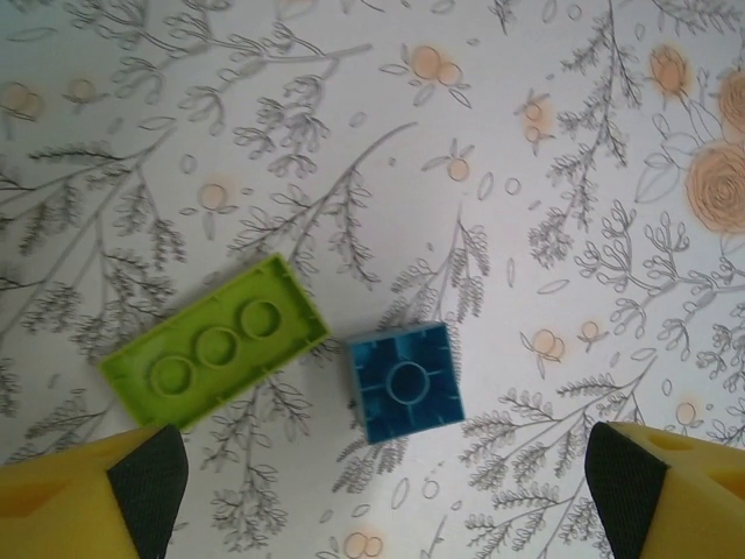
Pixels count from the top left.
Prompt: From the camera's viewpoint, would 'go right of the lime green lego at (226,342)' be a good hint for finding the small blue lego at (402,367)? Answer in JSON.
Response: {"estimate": "yes"}

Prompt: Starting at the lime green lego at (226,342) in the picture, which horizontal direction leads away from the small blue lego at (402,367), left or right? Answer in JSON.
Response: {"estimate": "left"}

